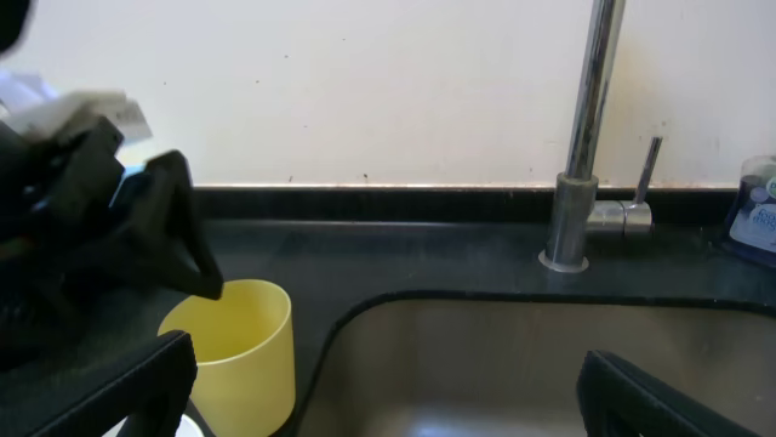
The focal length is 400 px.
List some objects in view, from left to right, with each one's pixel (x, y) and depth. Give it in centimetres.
yellow cup: [244, 385], 21.6 cm
metal sink: [415, 368], 41.1 cm
metal faucet: [576, 213], 37.9 cm
dish soap bottle: [751, 221], 41.2 cm

